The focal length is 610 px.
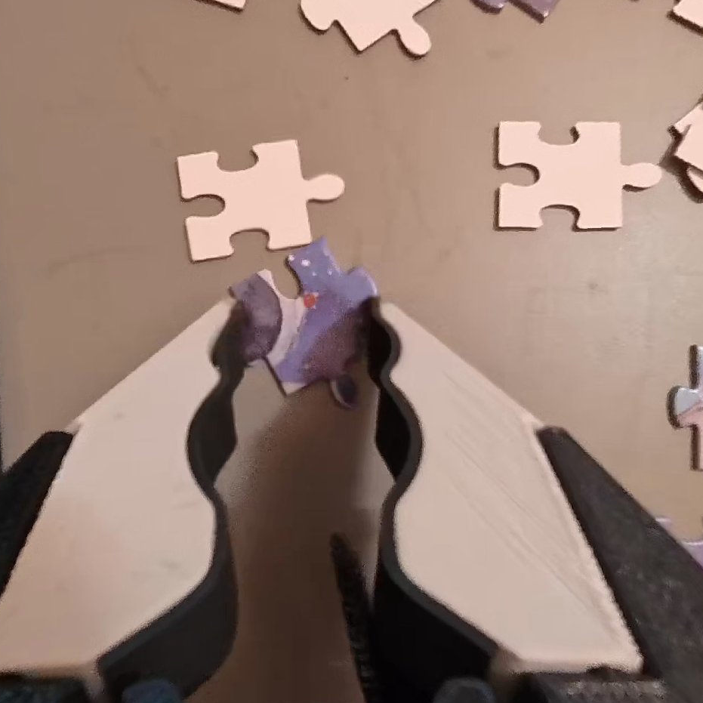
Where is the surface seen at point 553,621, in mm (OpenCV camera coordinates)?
(22, 30, 67)

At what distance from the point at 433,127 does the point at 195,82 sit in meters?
0.063

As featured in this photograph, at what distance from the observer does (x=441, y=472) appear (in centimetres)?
8.6

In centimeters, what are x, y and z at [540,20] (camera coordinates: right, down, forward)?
(4.8, -8.6, 16.4)

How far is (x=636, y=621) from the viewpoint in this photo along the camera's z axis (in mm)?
68

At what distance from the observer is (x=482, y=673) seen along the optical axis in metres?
0.065

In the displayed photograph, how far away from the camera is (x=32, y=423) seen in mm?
148

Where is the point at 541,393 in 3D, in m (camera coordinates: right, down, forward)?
(0.047, 0.011, 0.157)

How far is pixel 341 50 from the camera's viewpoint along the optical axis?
16.1cm

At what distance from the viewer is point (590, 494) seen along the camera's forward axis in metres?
0.084

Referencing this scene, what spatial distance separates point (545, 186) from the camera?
0.524 ft

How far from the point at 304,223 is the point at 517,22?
77mm

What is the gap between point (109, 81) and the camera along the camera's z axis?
15.7 centimetres

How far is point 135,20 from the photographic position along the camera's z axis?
158mm
